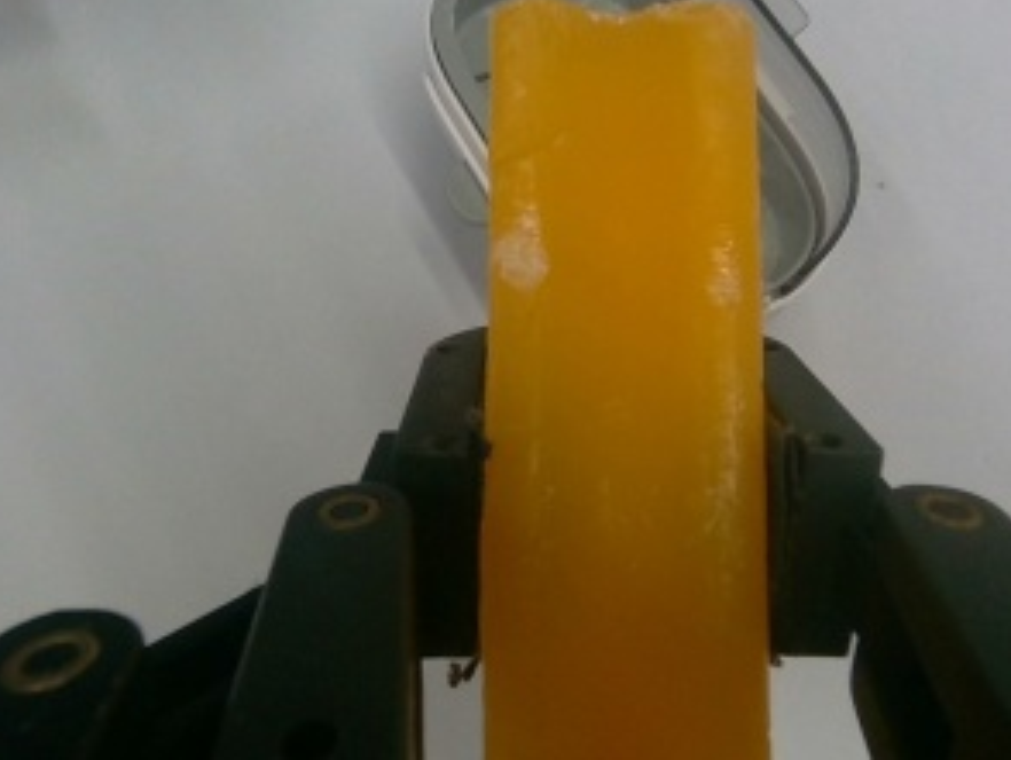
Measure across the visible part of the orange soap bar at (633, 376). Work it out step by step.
Physical size: about 2.8 cm
Endpoints: (489, 378), (757, 375)
Size in pixels = sqrt((757 - 489)^2 + (378 - 375)^2) = 268 px
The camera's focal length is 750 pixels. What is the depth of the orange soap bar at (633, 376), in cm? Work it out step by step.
Depth = focal length * physical size / size in pixels = 750 * 2.8 / 268 = 7.8 cm
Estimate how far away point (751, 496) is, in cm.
7.7
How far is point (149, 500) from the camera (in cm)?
22.0
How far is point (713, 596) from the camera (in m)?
0.076
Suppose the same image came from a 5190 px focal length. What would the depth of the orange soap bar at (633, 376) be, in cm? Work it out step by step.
Depth = focal length * physical size / size in pixels = 5190 * 2.8 / 268 = 54.2 cm
